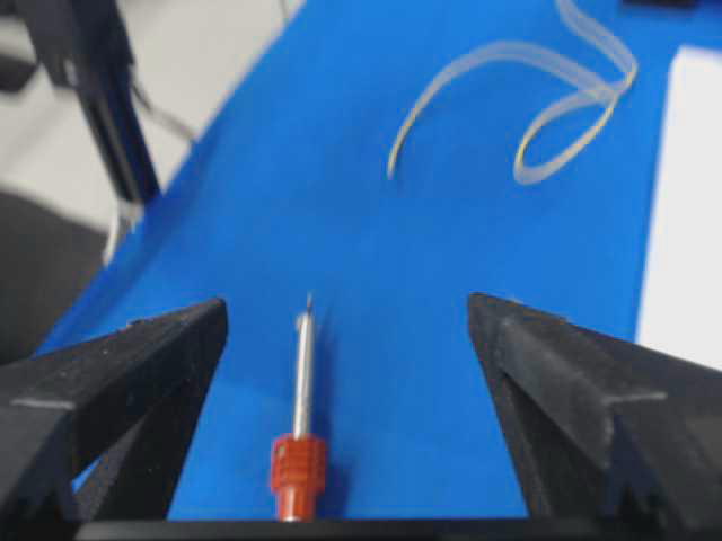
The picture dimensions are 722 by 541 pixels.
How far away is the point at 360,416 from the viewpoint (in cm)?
36.3

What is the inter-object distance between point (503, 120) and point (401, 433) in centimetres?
25.1

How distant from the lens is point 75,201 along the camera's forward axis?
1.379 metres

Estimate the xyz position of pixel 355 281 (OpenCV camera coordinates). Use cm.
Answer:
(0.0, 0.0, 42.0)

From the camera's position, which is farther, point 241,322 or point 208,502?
point 241,322

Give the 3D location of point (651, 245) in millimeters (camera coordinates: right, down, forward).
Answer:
(172, -21, 427)

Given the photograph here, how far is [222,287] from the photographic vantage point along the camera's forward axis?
1.373ft

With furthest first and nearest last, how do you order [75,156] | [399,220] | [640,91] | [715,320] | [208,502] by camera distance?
[75,156]
[640,91]
[399,220]
[715,320]
[208,502]

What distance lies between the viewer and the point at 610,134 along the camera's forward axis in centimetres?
49.1

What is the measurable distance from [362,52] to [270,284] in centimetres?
23.4

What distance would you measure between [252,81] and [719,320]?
0.354 metres

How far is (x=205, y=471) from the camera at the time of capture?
0.345m

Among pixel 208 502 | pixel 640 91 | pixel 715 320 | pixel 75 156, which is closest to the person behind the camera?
pixel 208 502

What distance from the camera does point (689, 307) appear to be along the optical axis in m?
0.396

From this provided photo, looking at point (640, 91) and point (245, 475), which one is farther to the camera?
point (640, 91)

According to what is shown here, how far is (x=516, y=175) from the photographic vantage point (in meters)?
0.471

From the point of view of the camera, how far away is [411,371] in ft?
1.243

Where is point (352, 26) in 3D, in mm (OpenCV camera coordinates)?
(-3, -204, 587)

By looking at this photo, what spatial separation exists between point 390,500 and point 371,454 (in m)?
0.025

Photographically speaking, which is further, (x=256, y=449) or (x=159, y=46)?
(x=159, y=46)

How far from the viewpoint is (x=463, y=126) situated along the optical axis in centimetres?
50.3

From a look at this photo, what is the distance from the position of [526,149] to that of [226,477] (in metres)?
0.286

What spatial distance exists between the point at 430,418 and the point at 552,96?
274 mm
